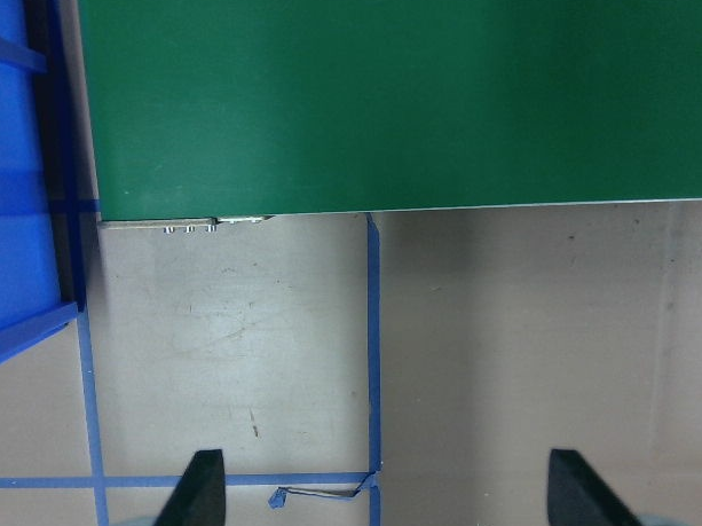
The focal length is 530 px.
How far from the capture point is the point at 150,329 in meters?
0.439

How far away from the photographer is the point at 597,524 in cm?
11.6

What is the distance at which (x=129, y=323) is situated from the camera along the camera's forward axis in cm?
43.8

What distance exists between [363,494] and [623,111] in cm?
36.4

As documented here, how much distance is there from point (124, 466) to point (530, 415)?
353 mm

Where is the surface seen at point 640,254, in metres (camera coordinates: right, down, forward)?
(0.236, -0.007, 0.434)

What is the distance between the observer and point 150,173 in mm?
353

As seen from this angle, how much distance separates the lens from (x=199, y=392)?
0.448m

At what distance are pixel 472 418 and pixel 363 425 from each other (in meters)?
0.093

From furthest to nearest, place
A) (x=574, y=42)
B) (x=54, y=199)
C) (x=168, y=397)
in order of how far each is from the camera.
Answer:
(x=168, y=397) > (x=54, y=199) > (x=574, y=42)

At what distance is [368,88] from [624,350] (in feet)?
0.997

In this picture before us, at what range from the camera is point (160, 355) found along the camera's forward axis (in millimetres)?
443

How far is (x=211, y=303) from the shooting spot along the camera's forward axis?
0.436 metres

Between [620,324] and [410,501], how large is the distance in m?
0.234

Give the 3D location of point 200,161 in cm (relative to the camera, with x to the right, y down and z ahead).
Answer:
(-9.9, -6.7, 35.2)

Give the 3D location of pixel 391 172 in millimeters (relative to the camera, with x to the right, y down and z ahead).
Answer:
(27, -60, 353)

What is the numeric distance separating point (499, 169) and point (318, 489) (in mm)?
309

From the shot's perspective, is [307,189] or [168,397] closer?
[307,189]

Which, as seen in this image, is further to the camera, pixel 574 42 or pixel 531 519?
pixel 531 519

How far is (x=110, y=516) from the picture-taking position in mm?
464

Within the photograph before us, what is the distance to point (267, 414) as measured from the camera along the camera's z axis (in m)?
0.451

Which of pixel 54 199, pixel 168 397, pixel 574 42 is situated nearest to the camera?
pixel 574 42
